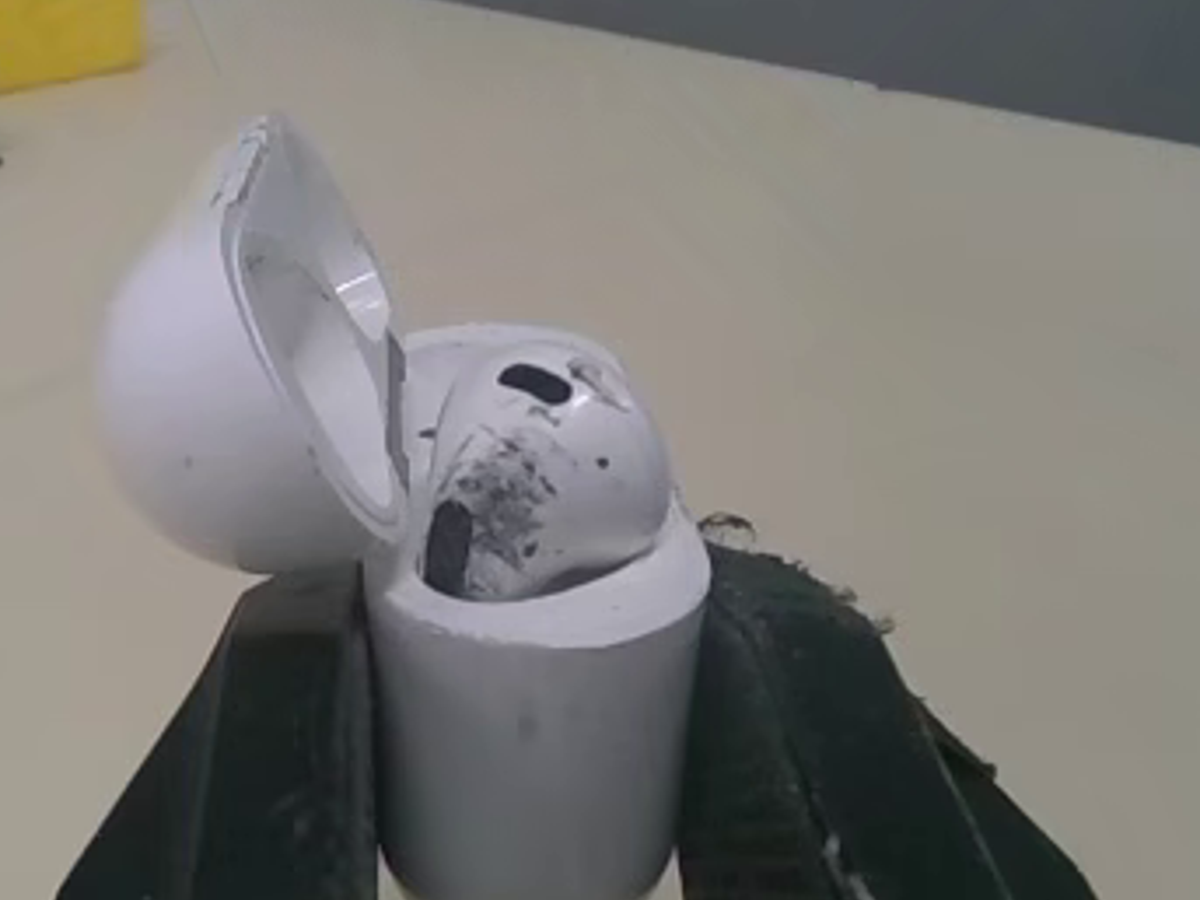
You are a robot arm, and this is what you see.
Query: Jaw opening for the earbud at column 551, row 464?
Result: Something like 0.5 in.
